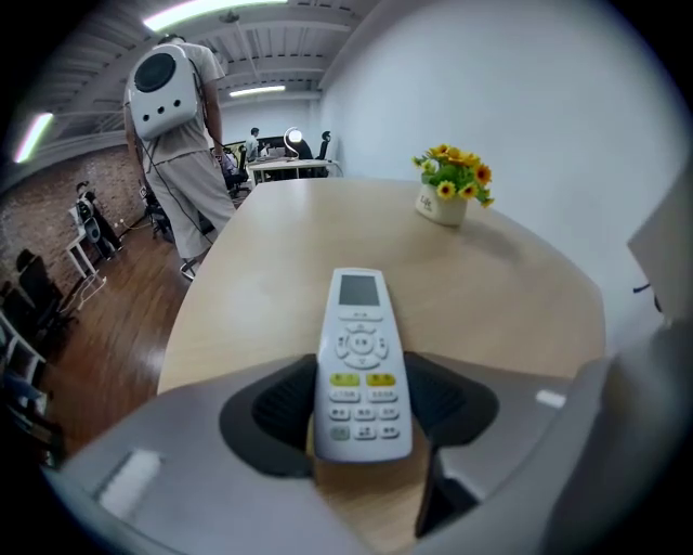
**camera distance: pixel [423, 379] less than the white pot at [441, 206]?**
Yes

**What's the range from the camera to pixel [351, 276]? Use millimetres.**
131 millimetres or so.

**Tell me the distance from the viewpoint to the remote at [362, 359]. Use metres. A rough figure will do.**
0.09 metres or so.

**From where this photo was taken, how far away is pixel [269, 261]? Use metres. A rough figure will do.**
Pixel [269, 261] sits about 0.18 metres away.

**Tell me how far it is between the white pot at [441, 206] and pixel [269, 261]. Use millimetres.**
Just about 330 millimetres.

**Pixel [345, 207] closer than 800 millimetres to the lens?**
Yes

